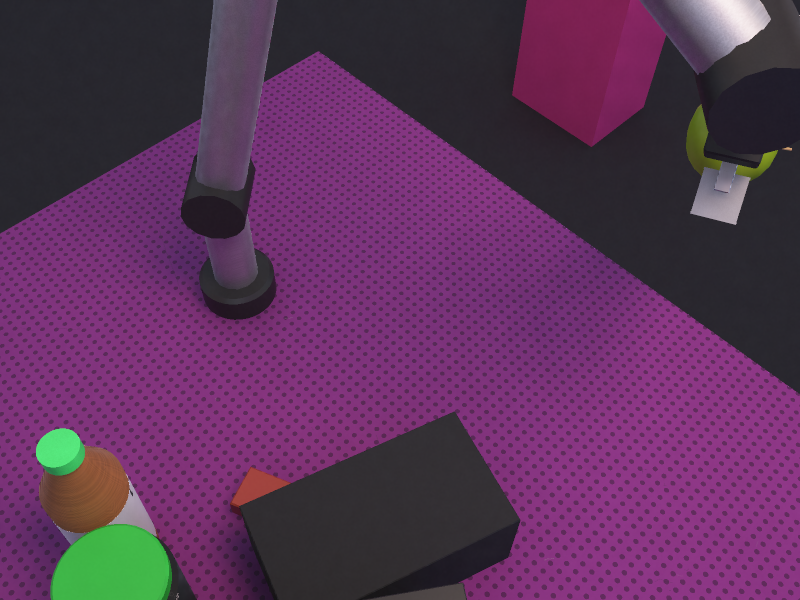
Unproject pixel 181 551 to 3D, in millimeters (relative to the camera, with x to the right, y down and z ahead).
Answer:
(-191, 220, 768)

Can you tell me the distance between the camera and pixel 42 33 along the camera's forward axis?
8.229 feet

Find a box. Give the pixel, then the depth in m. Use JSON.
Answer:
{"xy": [385, 520], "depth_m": 0.698}

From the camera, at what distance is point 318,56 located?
1.170m

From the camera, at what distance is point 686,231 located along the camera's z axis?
6.920ft

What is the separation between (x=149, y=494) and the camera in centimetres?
79.9

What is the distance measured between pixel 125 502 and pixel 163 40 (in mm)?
2088

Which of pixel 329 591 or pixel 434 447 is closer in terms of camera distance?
pixel 329 591

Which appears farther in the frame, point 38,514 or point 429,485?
point 38,514

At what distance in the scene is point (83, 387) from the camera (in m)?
0.864

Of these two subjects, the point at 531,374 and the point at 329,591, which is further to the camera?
the point at 531,374

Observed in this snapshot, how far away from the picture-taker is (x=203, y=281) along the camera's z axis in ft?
2.952

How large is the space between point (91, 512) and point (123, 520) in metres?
0.041

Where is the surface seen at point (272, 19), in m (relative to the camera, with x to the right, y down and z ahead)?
(-0.094, -0.207, 0.648)

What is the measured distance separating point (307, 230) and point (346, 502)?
377mm

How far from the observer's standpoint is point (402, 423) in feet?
2.778

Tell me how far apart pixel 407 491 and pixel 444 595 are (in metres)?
0.155

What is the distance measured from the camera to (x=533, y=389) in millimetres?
872
